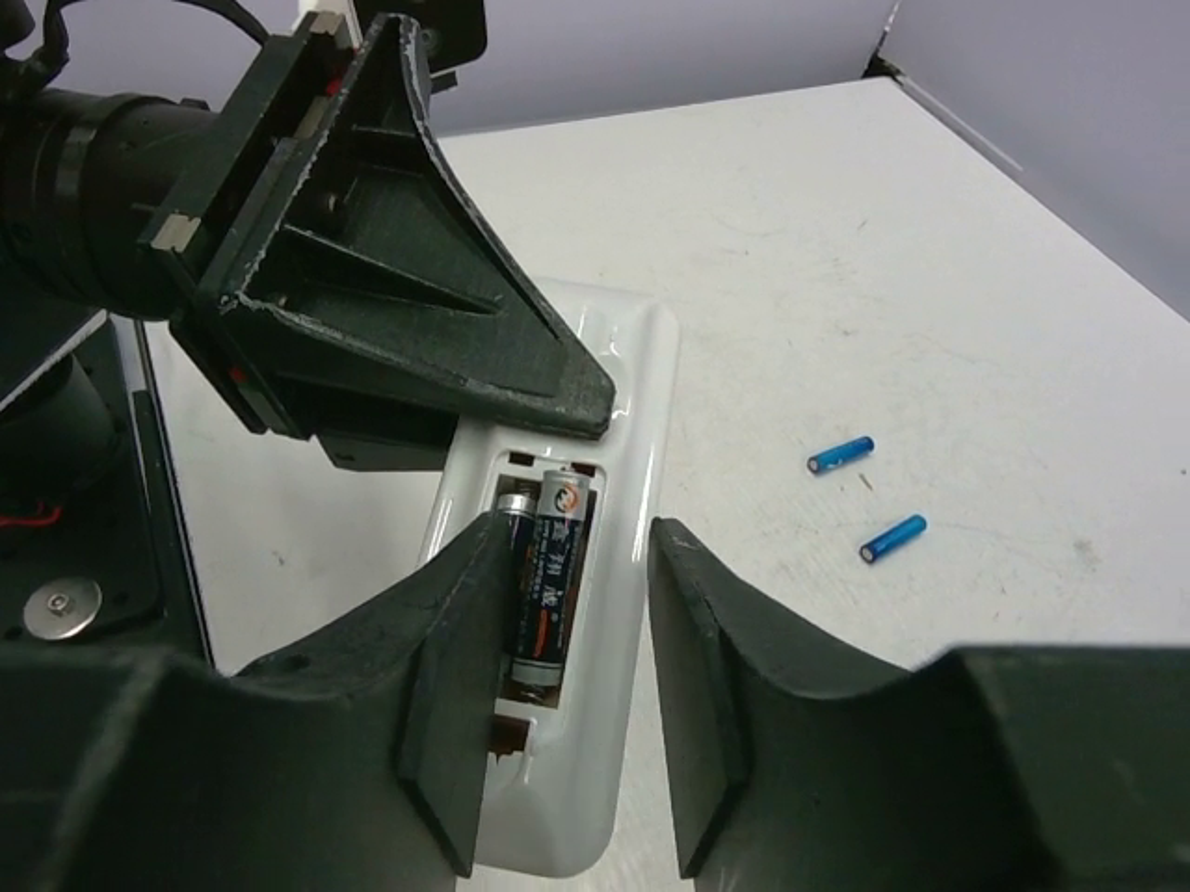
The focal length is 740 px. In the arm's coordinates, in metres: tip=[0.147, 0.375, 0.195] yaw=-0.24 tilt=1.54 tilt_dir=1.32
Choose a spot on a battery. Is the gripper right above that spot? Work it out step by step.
Battery: at (540, 649)
Where the gripper would land: (576, 535)
Offset right in the picture ≈ -0.006 m
Offset up in the picture ≈ -0.022 m
Picture right, in the arm's axes = (cos(yaw), sin(yaw)) = (cos(-0.24), sin(-0.24)) = (0.971, -0.238)
Picture up, in the arm's axes = (-sin(yaw), cos(yaw)) = (0.238, 0.971)
Move = offset right × picture right + offset up × picture up = -0.006 × (0.971, -0.238) + (-0.022) × (0.238, 0.971) = (-0.011, -0.020) m
New position = tip + move = (0.147, 0.375) + (-0.011, -0.020) = (0.136, 0.355) m
Distance to move = √((-0.011)² + (-0.020)²) = 0.023 m
Lined up (within 0.02 m)? 0.023 ≥ 0.02, so no
